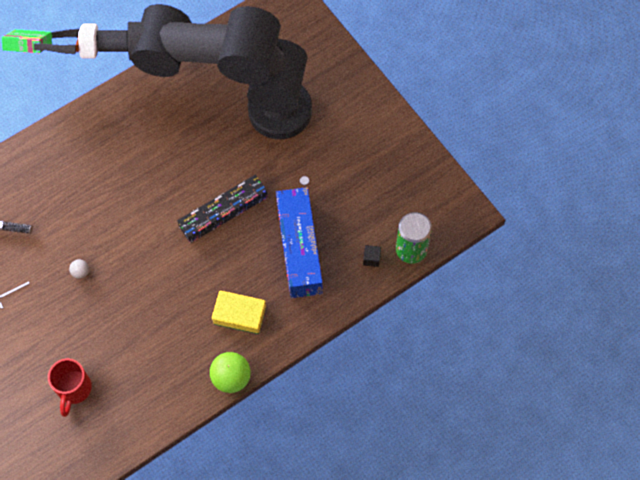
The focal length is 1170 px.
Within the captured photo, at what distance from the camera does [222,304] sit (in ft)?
7.772

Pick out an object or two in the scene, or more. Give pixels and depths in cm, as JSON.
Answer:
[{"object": "sponge", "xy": [239, 312], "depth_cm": 236.2}, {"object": "ball", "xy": [79, 269], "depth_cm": 240.2}]

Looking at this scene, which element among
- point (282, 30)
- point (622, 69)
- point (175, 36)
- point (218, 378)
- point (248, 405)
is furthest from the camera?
point (622, 69)

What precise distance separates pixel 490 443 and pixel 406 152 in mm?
900

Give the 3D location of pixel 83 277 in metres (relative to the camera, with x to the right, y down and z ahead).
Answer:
(-0.491, 0.078, 2.418)

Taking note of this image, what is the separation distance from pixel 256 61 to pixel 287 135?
0.284 meters

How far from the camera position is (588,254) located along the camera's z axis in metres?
3.226

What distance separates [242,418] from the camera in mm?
3053

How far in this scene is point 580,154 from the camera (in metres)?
3.347

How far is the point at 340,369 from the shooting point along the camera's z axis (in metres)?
3.103

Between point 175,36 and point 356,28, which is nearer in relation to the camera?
point 175,36

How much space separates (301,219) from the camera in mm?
2409

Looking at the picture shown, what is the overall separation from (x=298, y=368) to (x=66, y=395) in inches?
37.19

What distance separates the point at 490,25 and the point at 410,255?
4.439ft

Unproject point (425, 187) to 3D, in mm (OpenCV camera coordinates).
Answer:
(227, -113, 2510)

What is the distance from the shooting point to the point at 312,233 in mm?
2396

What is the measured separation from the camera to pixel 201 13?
3545 mm

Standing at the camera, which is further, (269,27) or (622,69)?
(622,69)
